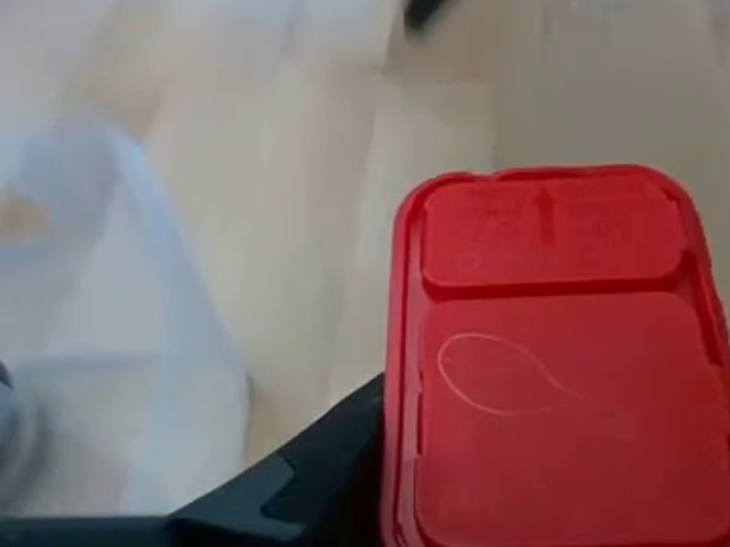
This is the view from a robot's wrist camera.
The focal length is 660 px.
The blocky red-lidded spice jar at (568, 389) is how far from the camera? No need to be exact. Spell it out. eight centimetres
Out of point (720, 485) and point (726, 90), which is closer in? point (720, 485)
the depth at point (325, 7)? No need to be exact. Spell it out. thirty-two centimetres
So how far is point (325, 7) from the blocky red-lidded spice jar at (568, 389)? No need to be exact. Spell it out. twenty-eight centimetres
